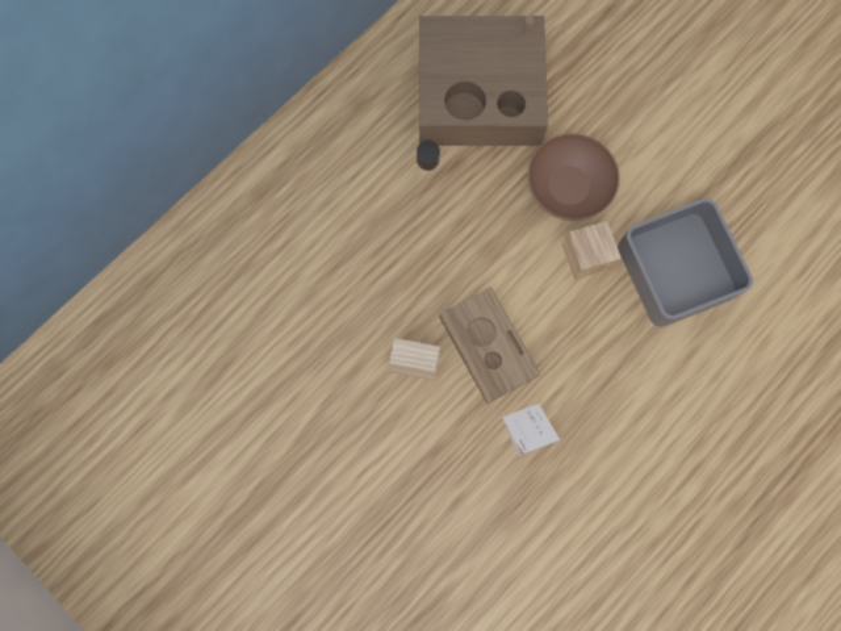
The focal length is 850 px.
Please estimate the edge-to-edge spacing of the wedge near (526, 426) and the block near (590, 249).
157 millimetres

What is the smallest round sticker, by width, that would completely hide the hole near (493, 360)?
21 millimetres

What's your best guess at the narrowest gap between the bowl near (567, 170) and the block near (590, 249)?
12 millimetres

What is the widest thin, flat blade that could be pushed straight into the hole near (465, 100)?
50 millimetres

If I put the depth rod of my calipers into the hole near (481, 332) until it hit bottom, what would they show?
10 millimetres

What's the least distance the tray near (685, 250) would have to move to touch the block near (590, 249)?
16 millimetres

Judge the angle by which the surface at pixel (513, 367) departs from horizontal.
0 degrees

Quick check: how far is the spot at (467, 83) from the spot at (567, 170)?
163 millimetres

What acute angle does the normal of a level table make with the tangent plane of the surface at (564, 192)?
90 degrees

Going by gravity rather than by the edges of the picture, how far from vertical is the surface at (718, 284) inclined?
90 degrees

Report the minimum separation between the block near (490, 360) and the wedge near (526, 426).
22 millimetres

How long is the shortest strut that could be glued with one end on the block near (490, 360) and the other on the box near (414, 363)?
24 millimetres

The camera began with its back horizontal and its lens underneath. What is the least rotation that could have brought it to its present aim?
12 degrees

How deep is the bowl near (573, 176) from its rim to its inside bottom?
29 millimetres

